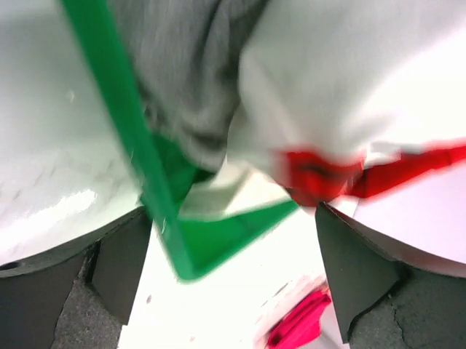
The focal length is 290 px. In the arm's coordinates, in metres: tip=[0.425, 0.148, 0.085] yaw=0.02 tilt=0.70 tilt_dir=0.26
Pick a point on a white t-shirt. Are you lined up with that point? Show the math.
White t-shirt: at (350, 87)
Where the gripper would land, going straight down: (168, 150)
Error right in the image ≈ 0.040 m
Error up in the image ≈ 0.065 m
Image right, in the arm's axes = (cos(yaw), sin(yaw)) = (cos(0.02), sin(0.02)) = (1.000, 0.020)
Image up, in the arm's axes = (-sin(yaw), cos(yaw)) = (-0.020, 1.000)
Move = error right * image right + error up * image up = 0.040 * (1.000, 0.020) + 0.065 * (-0.020, 1.000) = (0.039, 0.066) m
Goal = tip + move = (0.425, 0.148) + (0.039, 0.066) = (0.464, 0.214) m
Distance to move = sqrt(0.039^2 + 0.066^2) = 0.077 m
Lined up (within 0.02 m)? 0.077 >= 0.02, so no
